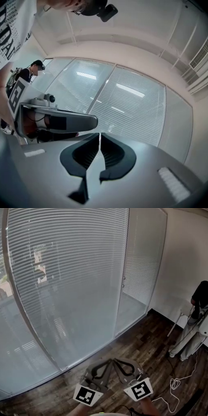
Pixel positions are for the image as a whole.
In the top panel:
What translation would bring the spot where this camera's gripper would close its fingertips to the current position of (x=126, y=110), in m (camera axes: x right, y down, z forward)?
(0.322, 0.033, 0.691)

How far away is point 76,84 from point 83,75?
21.2cm

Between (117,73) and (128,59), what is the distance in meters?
0.316

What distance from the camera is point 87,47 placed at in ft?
2.856

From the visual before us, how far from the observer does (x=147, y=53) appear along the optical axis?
0.630 m

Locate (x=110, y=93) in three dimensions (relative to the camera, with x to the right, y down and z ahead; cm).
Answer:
(9.8, -15.5, 87.5)

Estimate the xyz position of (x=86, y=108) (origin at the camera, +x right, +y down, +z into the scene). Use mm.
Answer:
(-235, 65, 813)

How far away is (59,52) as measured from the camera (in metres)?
1.080

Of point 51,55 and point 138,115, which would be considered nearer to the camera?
point 138,115

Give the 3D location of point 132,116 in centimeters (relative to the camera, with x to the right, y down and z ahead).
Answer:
(38.5, 16.9, 77.1)

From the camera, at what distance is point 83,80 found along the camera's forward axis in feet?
3.140

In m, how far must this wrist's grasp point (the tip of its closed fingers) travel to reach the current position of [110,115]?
0.689

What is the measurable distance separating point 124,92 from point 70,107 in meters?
0.840

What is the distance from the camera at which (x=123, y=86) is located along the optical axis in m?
0.904

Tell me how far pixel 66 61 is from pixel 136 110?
178.9cm

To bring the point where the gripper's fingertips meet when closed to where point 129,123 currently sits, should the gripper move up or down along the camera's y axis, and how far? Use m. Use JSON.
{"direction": "down", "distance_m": 0.196}

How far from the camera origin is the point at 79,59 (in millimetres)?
1143

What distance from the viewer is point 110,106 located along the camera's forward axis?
0.818 metres

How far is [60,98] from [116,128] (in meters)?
0.968

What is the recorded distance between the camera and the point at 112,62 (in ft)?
3.396

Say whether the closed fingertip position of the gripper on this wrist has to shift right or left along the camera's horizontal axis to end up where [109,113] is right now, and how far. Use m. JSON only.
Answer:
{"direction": "right", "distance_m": 0.082}

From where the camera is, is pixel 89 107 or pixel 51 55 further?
pixel 51 55

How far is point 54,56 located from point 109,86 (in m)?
2.035

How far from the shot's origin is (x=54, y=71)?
1081 millimetres

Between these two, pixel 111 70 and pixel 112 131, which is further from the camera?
pixel 111 70
